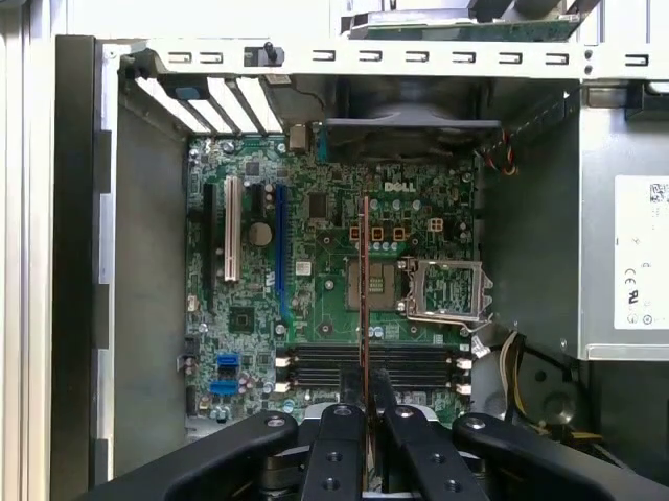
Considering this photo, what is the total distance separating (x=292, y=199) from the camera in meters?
0.35

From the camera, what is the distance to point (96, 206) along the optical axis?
20.1cm

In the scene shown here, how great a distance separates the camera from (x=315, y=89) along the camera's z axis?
22.5 centimetres

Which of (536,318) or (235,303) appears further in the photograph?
(235,303)

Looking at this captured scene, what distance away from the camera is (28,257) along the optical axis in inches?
14.28

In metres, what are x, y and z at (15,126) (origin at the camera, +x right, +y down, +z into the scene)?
(-0.287, -0.115, 0.366)

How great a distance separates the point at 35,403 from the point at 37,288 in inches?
3.94

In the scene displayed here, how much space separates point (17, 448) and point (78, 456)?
22.5 centimetres

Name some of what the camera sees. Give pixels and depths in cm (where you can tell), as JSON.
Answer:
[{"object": "ram", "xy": [365, 293]}, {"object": "CPU socket", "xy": [386, 286], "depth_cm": 34.8}]

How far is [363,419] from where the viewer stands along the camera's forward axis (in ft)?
0.38

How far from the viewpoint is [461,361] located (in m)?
0.34

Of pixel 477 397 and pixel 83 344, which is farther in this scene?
pixel 477 397

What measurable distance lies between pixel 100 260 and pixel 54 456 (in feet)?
0.32

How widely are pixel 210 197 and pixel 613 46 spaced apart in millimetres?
285

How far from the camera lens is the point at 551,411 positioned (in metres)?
0.36

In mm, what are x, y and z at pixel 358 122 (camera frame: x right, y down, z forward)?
(12, -67, 210)

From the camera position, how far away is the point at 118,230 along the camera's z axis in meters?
0.26

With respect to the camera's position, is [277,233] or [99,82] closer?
[99,82]
